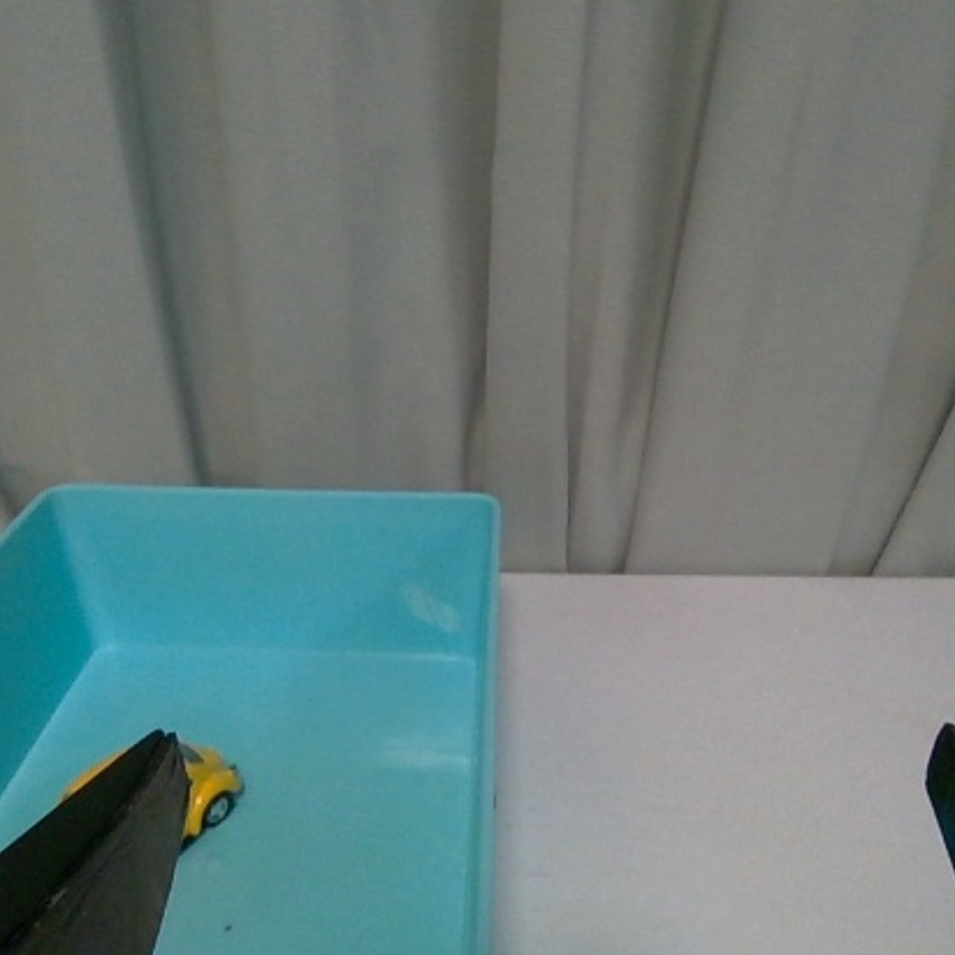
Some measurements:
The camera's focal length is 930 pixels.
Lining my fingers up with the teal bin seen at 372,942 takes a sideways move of 0.04 metres left.
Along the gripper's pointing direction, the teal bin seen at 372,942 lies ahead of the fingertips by 0.16 metres.
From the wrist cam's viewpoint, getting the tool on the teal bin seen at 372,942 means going down.
